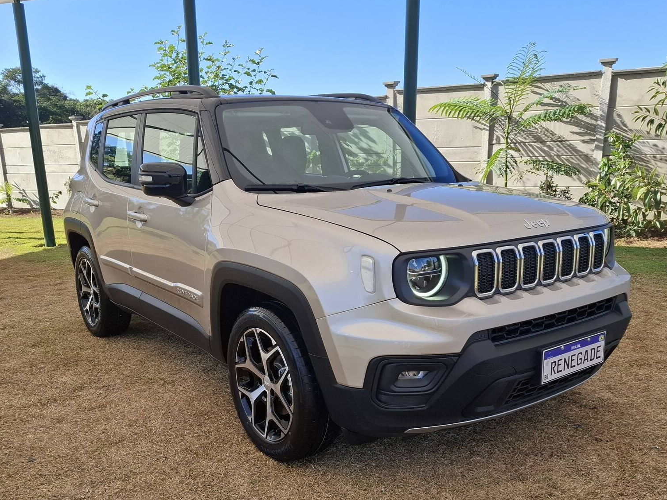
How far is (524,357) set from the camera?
224cm

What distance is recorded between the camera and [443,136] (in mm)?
10089

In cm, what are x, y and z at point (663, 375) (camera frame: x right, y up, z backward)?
(214, -81, -366)

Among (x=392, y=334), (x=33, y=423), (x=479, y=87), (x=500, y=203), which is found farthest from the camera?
(x=479, y=87)

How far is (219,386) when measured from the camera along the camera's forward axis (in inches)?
144

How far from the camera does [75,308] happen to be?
5.78 meters

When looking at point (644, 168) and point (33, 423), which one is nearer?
point (33, 423)

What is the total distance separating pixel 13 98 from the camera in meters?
57.7

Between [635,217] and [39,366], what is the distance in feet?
26.2

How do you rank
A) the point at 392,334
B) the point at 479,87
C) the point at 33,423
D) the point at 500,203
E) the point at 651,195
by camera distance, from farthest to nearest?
the point at 479,87, the point at 651,195, the point at 33,423, the point at 500,203, the point at 392,334

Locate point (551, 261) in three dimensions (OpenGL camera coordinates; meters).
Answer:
(0.96, -0.05, -2.50)

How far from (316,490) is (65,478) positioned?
3.90 feet

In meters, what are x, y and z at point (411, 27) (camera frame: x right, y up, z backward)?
(0.82, 2.34, -5.92)

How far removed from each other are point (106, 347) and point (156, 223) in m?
1.63

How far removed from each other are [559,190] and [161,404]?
26.2 ft

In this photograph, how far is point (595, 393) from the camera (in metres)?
3.43

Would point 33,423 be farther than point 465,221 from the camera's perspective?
Yes

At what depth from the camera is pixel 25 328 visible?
16.6 feet

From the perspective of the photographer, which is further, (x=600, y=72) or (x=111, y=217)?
(x=600, y=72)

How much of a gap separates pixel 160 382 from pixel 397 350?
2.23 metres

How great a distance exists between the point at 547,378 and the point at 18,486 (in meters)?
2.41

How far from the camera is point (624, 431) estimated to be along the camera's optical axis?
9.69ft

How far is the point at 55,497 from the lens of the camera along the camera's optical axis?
2.51 meters
